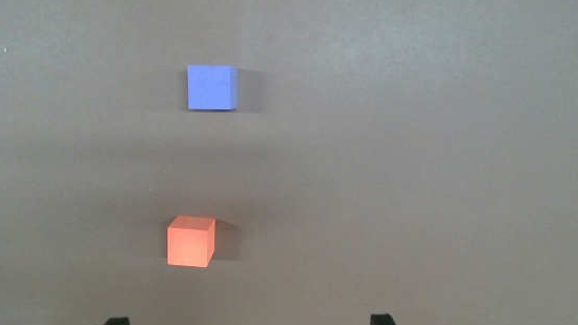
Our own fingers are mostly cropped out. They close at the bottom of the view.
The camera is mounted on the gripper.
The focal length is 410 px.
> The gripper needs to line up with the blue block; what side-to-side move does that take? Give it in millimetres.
74 left
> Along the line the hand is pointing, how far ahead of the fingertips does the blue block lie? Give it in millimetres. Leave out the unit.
417
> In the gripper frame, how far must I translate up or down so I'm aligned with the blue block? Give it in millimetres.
137 up
